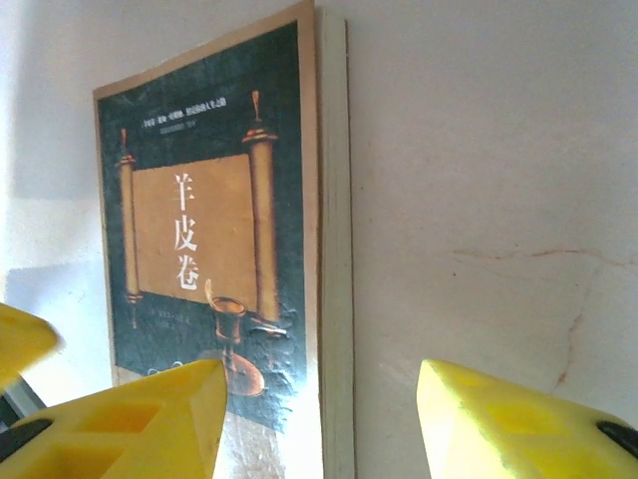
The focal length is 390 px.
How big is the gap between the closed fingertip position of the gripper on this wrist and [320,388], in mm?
40

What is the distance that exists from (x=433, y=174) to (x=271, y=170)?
0.053m

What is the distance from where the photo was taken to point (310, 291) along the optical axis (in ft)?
0.424

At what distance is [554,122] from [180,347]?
164 millimetres

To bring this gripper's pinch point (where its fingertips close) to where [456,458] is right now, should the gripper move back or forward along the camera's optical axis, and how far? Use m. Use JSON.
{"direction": "back", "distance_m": 0.024}

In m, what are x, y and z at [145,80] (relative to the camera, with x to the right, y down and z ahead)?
(-0.077, -0.072, 0.175)

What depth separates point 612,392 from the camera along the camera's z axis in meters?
0.099

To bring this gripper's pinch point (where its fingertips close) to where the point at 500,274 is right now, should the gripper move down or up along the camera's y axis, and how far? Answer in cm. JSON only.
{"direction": "up", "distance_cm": 2.3}

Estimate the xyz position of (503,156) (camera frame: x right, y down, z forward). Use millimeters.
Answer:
(53, -23, 110)

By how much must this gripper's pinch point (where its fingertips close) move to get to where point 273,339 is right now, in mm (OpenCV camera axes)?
(-17, 2, 47)

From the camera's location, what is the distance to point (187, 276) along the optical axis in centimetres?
16.8

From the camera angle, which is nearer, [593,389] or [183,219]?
[593,389]

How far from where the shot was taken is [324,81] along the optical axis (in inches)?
4.96

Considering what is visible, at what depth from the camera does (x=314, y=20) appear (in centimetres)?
12.2

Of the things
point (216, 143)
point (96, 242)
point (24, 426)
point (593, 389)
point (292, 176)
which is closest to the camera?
point (24, 426)

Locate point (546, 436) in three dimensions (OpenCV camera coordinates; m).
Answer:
(0.036, 0.031, 0.060)

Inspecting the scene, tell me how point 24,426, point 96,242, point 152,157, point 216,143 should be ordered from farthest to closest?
point 96,242, point 152,157, point 216,143, point 24,426

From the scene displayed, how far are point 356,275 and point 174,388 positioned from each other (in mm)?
78

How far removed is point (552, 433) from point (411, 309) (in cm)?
6.6

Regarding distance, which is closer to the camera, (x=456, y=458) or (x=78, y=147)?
(x=456, y=458)

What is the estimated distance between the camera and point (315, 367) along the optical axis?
13.0 cm

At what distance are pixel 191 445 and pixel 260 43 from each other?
122 mm

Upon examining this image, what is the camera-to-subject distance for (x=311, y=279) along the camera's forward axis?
0.422 feet

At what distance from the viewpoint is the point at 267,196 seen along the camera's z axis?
0.137 metres

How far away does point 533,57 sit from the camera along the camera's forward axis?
103mm

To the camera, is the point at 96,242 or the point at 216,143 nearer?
the point at 216,143

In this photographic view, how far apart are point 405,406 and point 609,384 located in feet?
0.194
